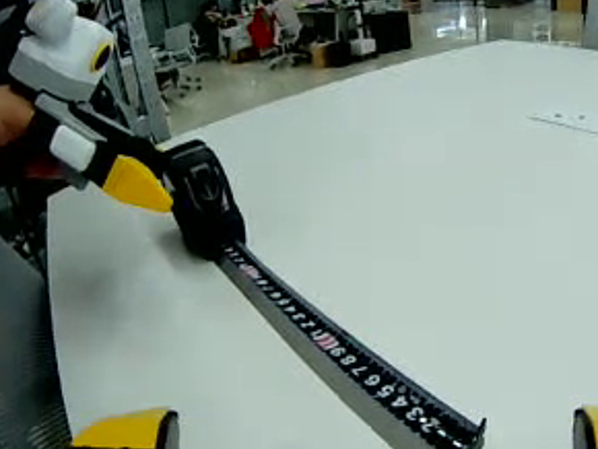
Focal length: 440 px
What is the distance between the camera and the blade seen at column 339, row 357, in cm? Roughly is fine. 22 cm
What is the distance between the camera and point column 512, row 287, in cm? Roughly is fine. 24 cm
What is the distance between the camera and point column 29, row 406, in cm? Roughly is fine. 24 cm
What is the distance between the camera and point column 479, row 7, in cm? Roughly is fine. 488 cm
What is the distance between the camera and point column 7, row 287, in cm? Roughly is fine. 32 cm
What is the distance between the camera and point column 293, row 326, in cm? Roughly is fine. 25 cm
